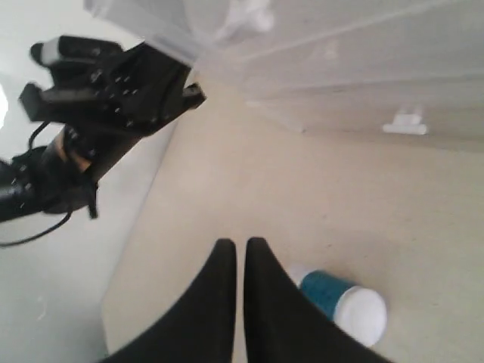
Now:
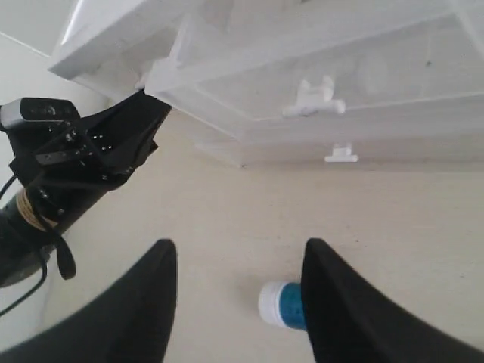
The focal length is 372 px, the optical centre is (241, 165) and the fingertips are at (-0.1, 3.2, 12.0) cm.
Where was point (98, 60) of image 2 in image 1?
out of view
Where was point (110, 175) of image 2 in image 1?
[135, 121]
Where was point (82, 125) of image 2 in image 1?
[106, 65]
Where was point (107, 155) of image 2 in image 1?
[126, 99]
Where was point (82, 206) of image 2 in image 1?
[114, 150]
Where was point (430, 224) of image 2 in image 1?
out of view
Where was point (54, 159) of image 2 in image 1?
[63, 97]
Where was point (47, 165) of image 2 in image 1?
[52, 102]
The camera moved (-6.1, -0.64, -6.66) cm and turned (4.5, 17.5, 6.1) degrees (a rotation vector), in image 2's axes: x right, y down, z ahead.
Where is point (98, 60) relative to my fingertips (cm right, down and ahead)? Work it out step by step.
In image 1: out of view, so can't triangulate
Depth by eye: about 28.9 cm
Right of the camera: about -11.0 cm
Down from the camera: about -8.0 cm
From the fingertips = (right, down, depth) - fingertips = (-11.0, -8.0, 28.9) - (-0.1, 3.2, 12.0) = (-10.9, -11.2, 16.9) cm
Is that point where the fingertips would close? no
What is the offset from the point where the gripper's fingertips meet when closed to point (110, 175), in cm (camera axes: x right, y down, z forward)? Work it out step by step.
In image 1: (135, 121)
Lens distortion: small
Without the rotation = (135, 121) rotated by (-4.5, -17.5, -6.1) degrees = (-6, 166)
Shift in x = -6 - 110 = -116 px
Pixels from centre = -6 - 241 = -247 px
Depth = (focal length * move right - pixels from centre * move ahead) / shift = (372 * (-6.1) - (-247) * (-6.66)) / (-116) = (-2269.2 - 1645.02) / (-116) = -3914.22 / (-116) = 33.7 cm
Right of the camera = (x - centre x) * depth / focal length = (110 - 241) * 33.7 / 372 = -11.9 cm
Down from the camera = (y - centre y) * depth / focal length = (175 - 165) * 33.7 / 372 = 0.9 cm
From the fingertips = (right, down, depth) - fingertips = (-11.9, 0.9, 33.7) - (-0.1, 3.2, 12.0) = (-11.8, -2.3, 21.7) cm
Is that point where the fingertips would close? no
